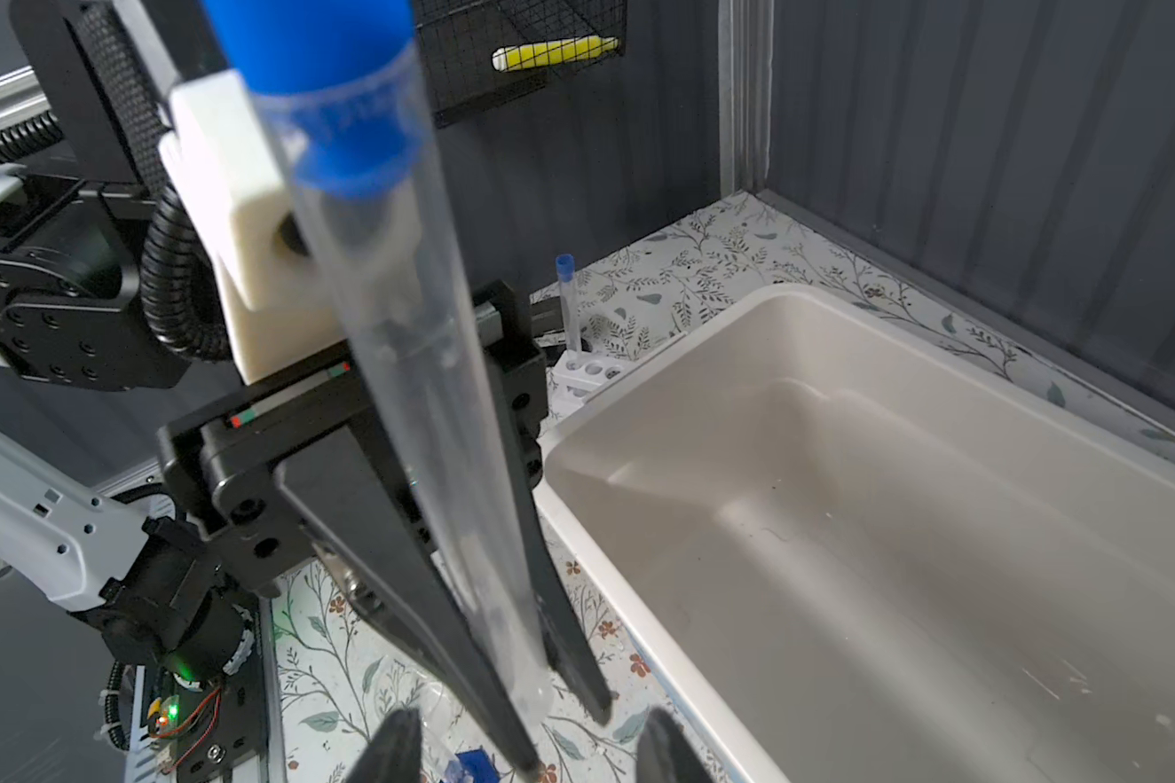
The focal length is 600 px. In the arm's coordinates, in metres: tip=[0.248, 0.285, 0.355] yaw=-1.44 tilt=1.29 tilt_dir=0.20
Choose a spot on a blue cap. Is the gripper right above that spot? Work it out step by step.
Blue cap: pixel (307, 27)
Where the gripper would land: below the picture
Gap right in the picture ≈ 0.003 m
Gap up in the picture ≈ 0.018 m
Picture right, in the arm's axes = (cos(yaw), sin(yaw)) = (cos(-1.44), sin(-1.44)) = (0.130, -0.991)
Picture up, in the arm's axes = (-sin(yaw), cos(yaw)) = (0.991, 0.130)
Move = gap right × picture right + gap up × picture up = 0.003 × (0.130, -0.991) + 0.018 × (0.991, 0.130) = (0.018, -0.001) m
Target = tip + move = (0.248, 0.285) + (0.018, -0.001) = (0.266, 0.284) m
Length of the move = √(0.018² + (-0.001)²) = 0.018 m
Lined up (within 0.02 m)? 0.018 < 0.02, so yes
